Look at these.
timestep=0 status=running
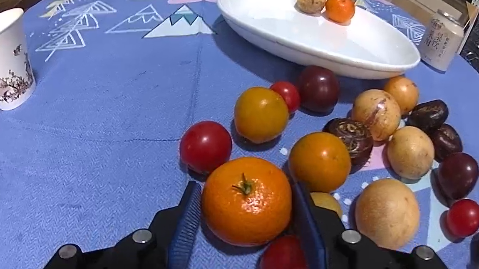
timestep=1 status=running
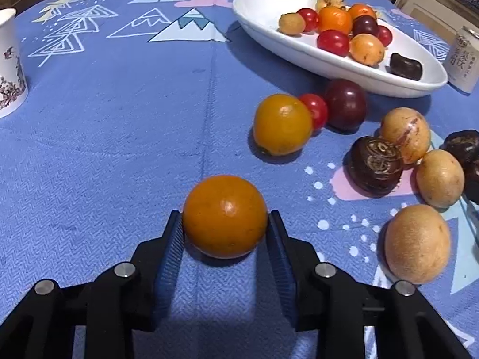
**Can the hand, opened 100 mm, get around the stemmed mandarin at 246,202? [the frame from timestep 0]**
Yes.

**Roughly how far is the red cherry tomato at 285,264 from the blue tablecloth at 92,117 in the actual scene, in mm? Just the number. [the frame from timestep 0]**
177

